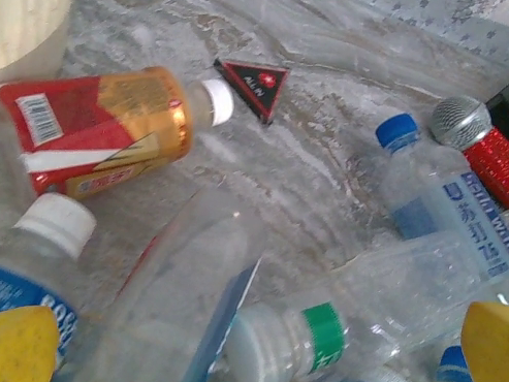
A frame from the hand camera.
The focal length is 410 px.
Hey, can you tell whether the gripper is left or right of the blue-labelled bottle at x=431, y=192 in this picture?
left

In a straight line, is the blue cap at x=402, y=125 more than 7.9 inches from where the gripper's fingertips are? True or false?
True.

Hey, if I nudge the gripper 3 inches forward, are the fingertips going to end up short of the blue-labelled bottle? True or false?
True.

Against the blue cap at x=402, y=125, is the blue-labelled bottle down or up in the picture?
down

